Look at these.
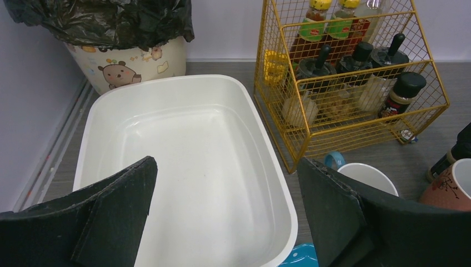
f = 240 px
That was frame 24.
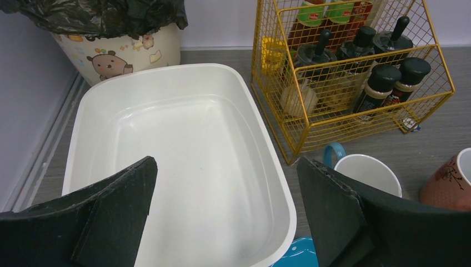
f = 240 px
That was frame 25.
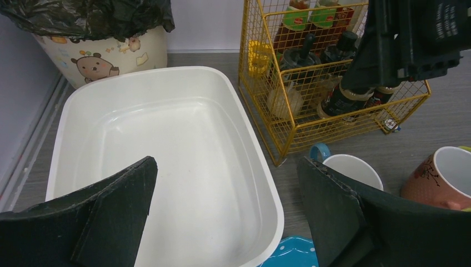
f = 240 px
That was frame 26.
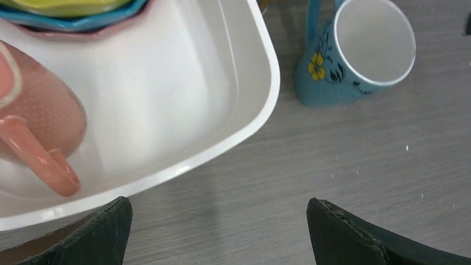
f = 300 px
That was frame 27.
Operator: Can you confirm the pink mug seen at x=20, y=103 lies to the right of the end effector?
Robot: No.
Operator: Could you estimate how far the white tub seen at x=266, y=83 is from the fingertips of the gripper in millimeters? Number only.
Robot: 135
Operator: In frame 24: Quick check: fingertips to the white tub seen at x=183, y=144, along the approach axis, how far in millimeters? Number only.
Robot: 195
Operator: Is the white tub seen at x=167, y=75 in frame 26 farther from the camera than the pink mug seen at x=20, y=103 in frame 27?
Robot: Yes.
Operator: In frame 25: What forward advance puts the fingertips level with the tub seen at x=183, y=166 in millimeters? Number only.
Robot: 137
